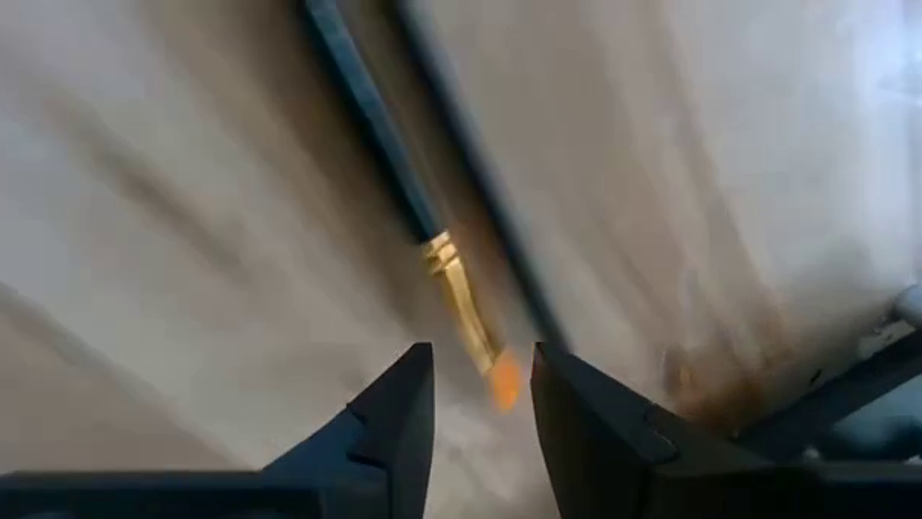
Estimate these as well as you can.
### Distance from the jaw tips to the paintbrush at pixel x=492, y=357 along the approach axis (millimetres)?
around 21 mm

